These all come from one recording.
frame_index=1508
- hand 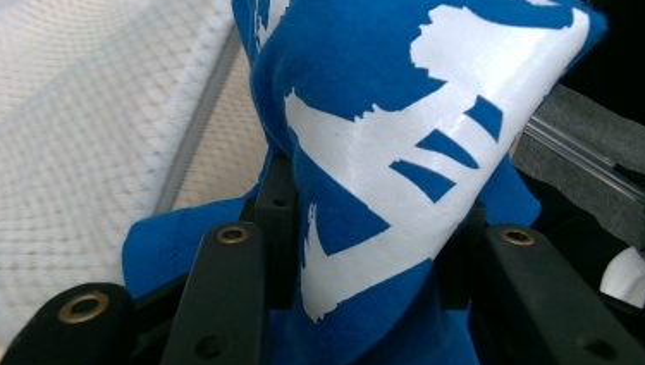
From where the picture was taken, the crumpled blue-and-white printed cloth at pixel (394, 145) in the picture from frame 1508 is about 6.7cm away.
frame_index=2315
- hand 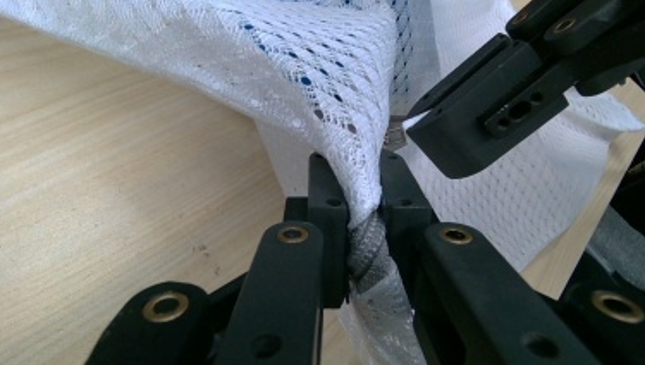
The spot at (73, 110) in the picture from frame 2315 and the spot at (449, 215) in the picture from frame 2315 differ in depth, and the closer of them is the spot at (73, 110) in the picture from frame 2315.
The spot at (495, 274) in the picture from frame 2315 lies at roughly 6.4cm from the camera.
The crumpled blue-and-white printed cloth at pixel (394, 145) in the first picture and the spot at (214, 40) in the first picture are 9.9cm apart.
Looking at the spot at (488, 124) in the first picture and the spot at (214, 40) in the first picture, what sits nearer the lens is the spot at (488, 124) in the first picture.
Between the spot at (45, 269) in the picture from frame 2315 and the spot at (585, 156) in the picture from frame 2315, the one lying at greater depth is the spot at (585, 156) in the picture from frame 2315.
